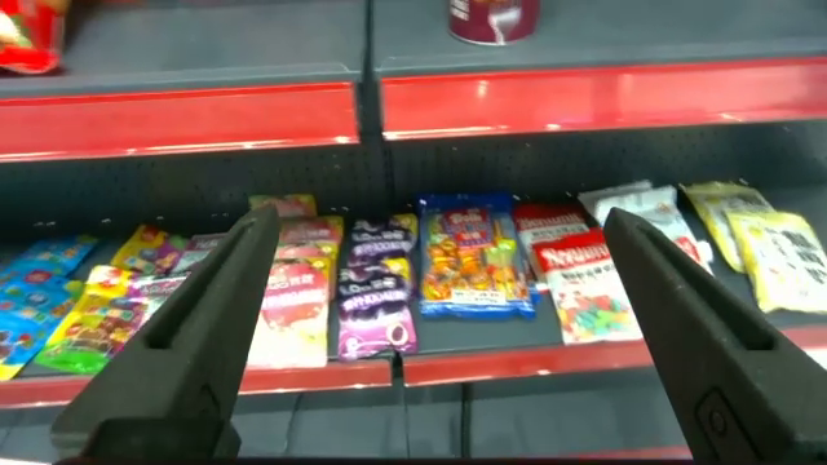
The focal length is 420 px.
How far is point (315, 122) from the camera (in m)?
0.28
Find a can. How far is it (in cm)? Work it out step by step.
Pixel: (486, 21)
Endpoints: (450, 22), (536, 22)
Apparent size = 536 − 450 = 86 px
Real size ≈ 6.1 cm
Distance = focal length × real size / apparent size = 420 × 6.1 / 86 = 29.8 cm
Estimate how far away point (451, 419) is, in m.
0.92
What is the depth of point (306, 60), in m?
0.29
